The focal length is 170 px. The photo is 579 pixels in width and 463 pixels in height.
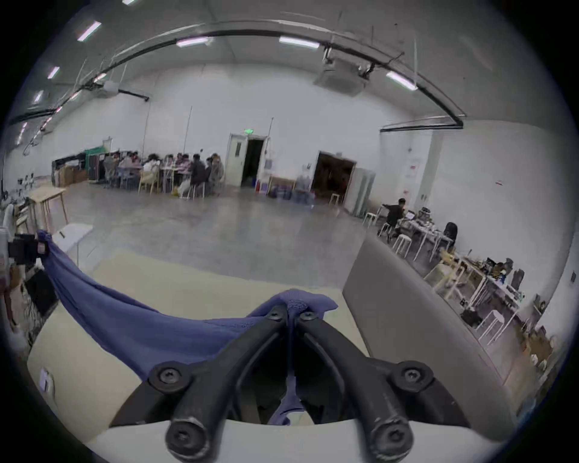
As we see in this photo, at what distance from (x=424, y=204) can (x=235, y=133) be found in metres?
7.845

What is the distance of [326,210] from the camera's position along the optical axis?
587.1cm

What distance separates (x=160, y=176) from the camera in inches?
160.69

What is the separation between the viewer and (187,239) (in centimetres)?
236.4

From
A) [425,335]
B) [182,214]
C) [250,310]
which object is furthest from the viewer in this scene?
[182,214]

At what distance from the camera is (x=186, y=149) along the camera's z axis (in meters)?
5.406

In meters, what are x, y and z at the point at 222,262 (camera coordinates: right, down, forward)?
(-0.872, 0.404, 2.110)

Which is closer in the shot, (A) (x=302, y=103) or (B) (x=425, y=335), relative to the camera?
(B) (x=425, y=335)

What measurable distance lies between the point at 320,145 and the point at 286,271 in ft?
17.386

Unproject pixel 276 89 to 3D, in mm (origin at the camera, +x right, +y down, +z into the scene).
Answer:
(-456, -5178, 4826)

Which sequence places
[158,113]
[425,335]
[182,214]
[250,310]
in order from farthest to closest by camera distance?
[158,113] > [182,214] > [250,310] > [425,335]

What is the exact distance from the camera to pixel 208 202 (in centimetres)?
414.2

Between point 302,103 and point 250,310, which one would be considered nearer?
point 250,310

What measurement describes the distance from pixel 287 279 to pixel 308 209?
3655 mm

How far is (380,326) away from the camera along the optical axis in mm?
727

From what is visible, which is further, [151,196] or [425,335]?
[151,196]

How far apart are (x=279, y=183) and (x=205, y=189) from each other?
2604 mm

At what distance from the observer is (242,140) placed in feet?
18.534

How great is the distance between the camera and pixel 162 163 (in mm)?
4155

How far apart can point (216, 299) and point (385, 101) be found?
826.0 centimetres

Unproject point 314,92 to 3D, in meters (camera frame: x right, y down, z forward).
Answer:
(0.906, -5.121, 4.940)

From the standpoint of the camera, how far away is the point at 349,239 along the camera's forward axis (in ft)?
12.598

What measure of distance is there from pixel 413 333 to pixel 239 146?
679.1 centimetres
